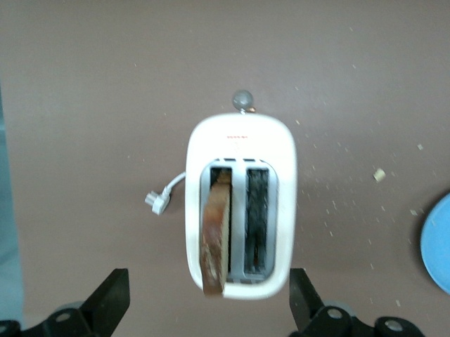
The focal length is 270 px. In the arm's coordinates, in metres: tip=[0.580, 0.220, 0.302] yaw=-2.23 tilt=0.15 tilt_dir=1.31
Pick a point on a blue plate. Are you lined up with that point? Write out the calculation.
Blue plate: at (434, 239)
Going straight down, the gripper lands at: (237, 206)
Error right in the picture ≈ 0.301 m
Error up in the picture ≈ -0.090 m
Picture right, in the arm's axes = (cos(yaw), sin(yaw)) = (cos(-2.23), sin(-2.23)) = (-0.612, -0.790)
Picture up, in the arm's axes = (-sin(yaw), cos(yaw)) = (0.790, -0.612)
Move = error right * picture right + error up * picture up = 0.301 * (-0.612, -0.790) + (-0.090) * (0.790, -0.612) = (-0.255, -0.183) m
Goal = tip + move = (0.580, 0.220) + (-0.255, -0.183) = (0.325, 0.037) m
Length of the move = sqrt((-0.255)^2 + (-0.183)^2) = 0.314 m
Lined up (within 0.02 m)? 0.314 >= 0.02, so no
